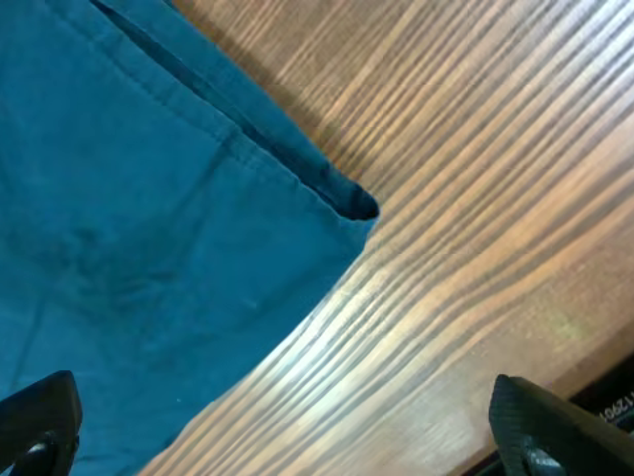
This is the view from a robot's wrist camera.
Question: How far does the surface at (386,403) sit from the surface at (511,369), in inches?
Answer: 3.1 inches.

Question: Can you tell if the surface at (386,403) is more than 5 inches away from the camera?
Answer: Yes.

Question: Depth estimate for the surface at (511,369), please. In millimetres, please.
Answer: 261 millimetres.

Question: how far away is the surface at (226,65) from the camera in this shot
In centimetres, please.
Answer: 17.4 centimetres.

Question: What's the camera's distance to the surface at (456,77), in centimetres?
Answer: 18.3 centimetres.

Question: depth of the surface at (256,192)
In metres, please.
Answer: 0.199 metres.

